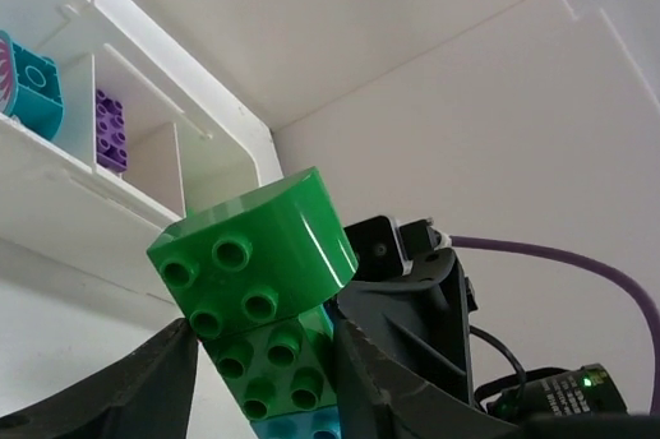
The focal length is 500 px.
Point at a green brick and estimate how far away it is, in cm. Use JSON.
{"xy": [272, 366], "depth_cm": 13.9}
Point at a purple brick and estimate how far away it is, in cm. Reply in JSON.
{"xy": [111, 139], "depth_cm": 35.7}
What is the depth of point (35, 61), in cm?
29.3
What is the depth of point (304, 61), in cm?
78.5
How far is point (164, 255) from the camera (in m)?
0.13
